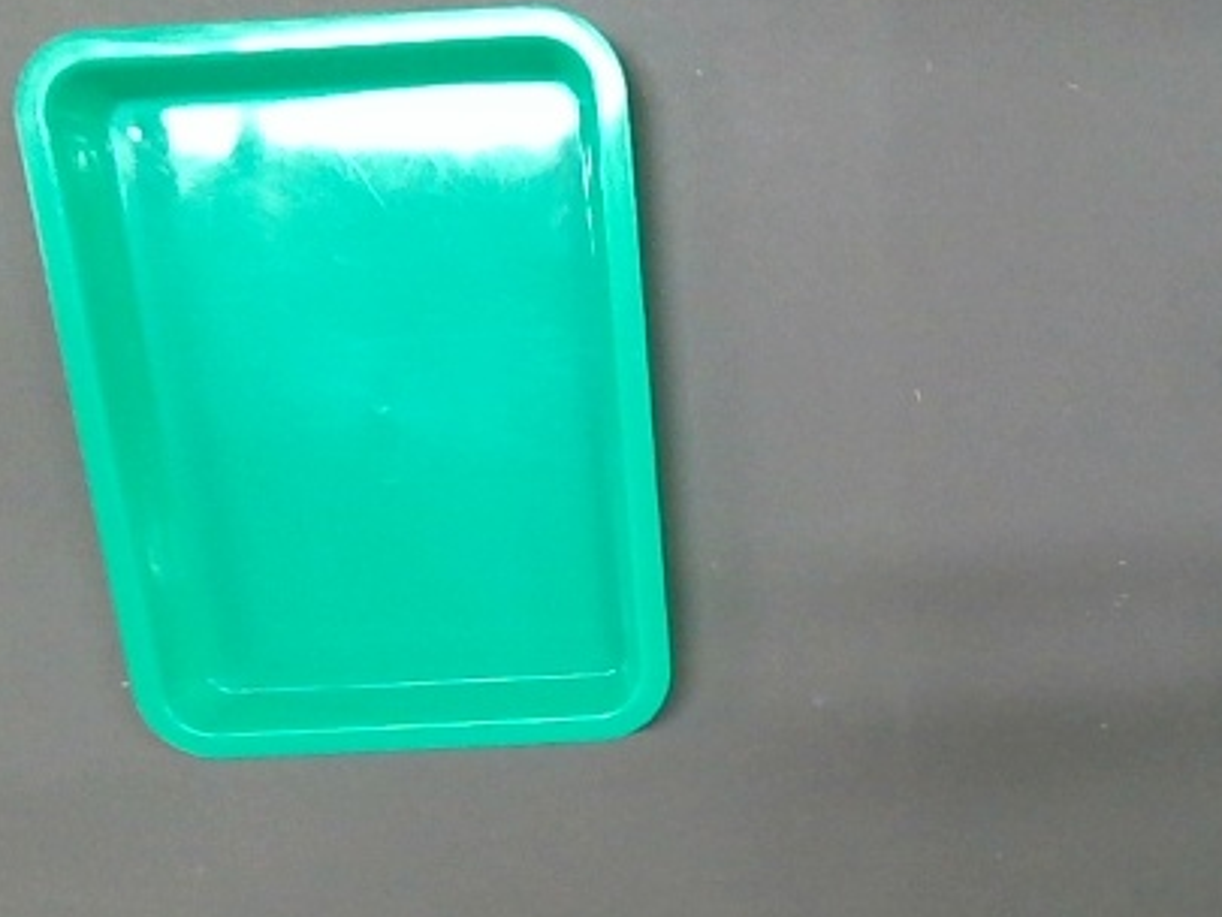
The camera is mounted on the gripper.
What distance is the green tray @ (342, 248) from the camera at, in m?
The green tray @ (342, 248) sits about 0.539 m away.
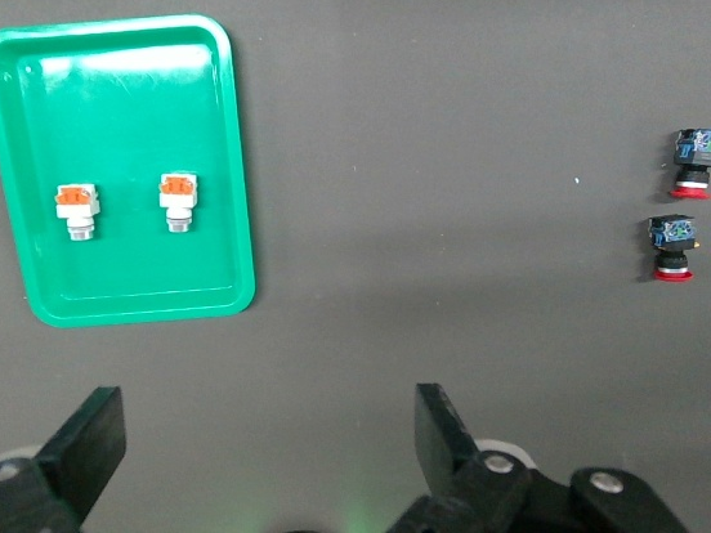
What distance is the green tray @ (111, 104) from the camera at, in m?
The green tray @ (111, 104) sits about 0.554 m away.
